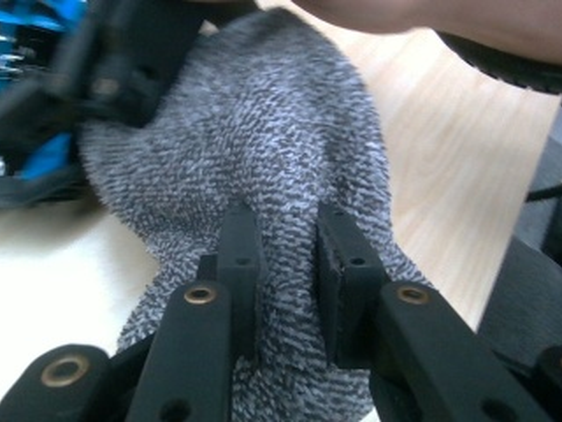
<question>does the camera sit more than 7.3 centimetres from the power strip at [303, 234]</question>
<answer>no power strip in this image</answer>
